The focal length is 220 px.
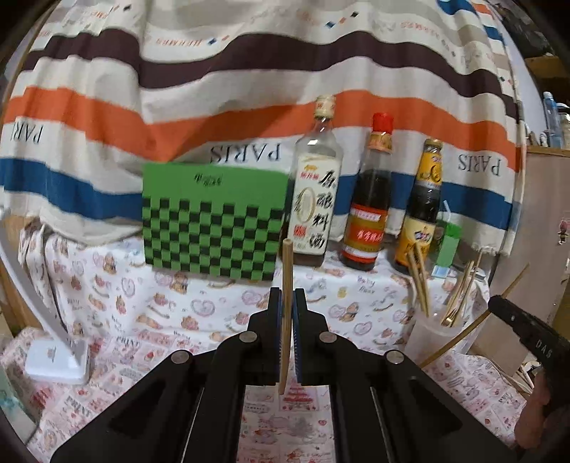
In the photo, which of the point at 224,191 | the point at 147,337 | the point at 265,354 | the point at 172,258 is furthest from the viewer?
the point at 147,337

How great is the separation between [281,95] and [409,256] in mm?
328

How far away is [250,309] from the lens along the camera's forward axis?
310mm

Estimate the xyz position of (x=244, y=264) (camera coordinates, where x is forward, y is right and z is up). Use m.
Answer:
(0.263, -0.048, -0.032)

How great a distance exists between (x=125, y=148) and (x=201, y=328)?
0.31m

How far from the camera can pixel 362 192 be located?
0.32 meters

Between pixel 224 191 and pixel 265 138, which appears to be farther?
pixel 265 138

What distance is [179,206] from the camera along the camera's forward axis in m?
0.23

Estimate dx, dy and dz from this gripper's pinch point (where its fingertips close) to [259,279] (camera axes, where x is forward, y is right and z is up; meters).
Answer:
(0.142, -0.031, -0.018)

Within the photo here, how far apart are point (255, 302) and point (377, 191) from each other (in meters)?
0.25

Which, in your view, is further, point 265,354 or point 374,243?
point 374,243

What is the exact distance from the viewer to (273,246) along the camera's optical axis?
0.849 ft

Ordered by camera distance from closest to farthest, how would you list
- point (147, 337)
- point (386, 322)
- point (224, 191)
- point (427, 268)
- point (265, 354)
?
point (265, 354)
point (224, 191)
point (147, 337)
point (386, 322)
point (427, 268)

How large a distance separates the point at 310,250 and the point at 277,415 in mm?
239

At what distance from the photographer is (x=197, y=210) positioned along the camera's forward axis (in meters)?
0.24

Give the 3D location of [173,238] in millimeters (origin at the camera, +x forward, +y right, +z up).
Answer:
(243, -134, 0)

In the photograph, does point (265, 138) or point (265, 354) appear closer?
point (265, 354)

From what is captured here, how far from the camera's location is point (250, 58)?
23.1 cm

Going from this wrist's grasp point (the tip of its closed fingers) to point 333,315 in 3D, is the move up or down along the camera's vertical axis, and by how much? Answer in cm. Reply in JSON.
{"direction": "down", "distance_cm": 8.8}

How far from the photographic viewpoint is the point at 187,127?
0.27 meters

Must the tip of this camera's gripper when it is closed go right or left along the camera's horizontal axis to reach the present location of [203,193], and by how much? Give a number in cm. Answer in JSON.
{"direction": "left", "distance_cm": 9.0}

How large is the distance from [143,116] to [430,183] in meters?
0.47

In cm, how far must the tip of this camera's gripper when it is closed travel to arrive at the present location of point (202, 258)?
16.0

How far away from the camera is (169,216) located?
234mm

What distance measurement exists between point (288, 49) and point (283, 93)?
8.0cm

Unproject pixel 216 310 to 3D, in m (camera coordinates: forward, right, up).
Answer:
(0.301, -0.100, -0.108)

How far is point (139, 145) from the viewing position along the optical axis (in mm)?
258
